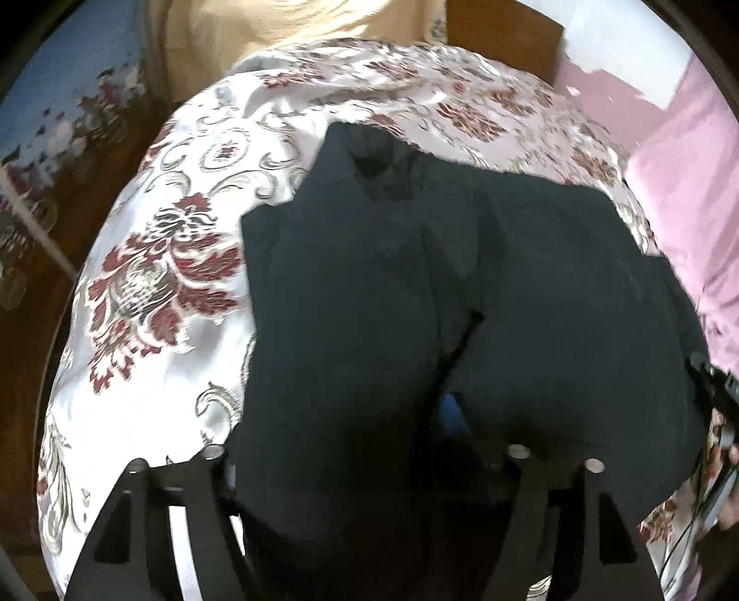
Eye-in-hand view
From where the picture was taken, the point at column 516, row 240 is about 14.0 centimetres away.
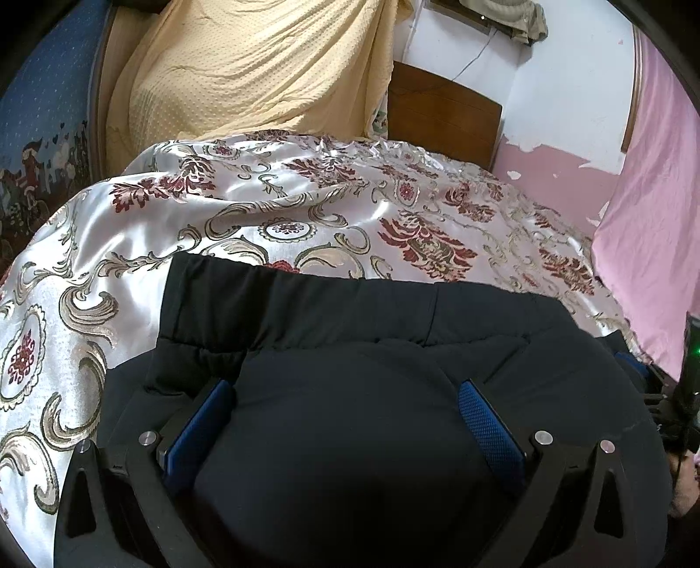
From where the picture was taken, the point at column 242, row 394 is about 11.4 centimetres away.
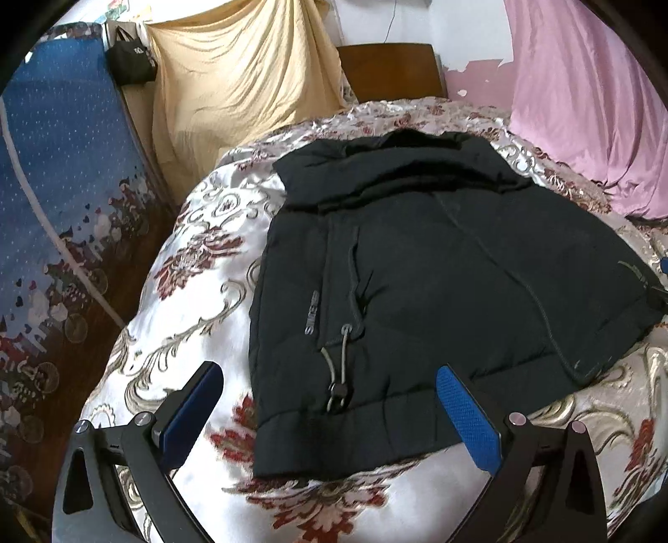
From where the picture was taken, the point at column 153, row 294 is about 29.0 centimetres away.
